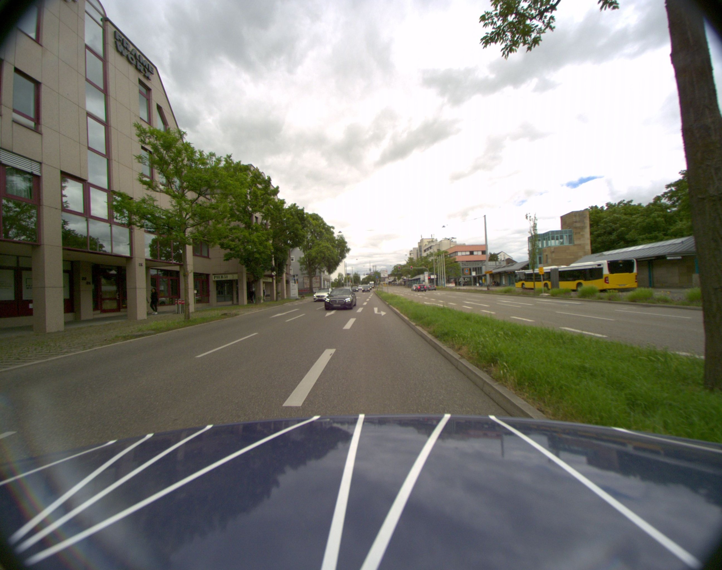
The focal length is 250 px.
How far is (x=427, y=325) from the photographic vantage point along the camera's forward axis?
8302 millimetres

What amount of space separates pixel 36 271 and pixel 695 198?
21.9 meters

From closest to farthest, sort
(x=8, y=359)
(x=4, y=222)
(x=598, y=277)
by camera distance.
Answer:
(x=8, y=359) < (x=4, y=222) < (x=598, y=277)

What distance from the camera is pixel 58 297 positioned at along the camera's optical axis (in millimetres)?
10391

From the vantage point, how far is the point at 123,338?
8.40m

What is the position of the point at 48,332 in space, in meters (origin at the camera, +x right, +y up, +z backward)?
(-12.41, -1.76, -10.02)

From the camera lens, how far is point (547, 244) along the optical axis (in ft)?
135

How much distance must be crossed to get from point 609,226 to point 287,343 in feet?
218

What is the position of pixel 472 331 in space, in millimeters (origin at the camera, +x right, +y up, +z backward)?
(2964, -1187, -6859)

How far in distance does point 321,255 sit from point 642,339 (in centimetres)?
3779

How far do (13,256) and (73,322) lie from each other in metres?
3.93

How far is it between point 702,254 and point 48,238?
1793cm

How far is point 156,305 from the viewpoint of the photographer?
658 inches

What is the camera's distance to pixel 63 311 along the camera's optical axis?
1054 cm

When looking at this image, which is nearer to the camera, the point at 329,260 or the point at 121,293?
the point at 121,293

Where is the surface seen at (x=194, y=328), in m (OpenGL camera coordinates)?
(-7.25, -1.76, -10.97)

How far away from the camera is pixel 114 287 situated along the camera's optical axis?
16.5m

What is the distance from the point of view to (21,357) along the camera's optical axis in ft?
22.2

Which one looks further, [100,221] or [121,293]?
[121,293]

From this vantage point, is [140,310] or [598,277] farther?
[598,277]

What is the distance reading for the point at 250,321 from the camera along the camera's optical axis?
43.3ft

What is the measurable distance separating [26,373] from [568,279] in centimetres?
3840

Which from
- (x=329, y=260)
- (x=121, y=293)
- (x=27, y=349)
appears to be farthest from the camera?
(x=329, y=260)
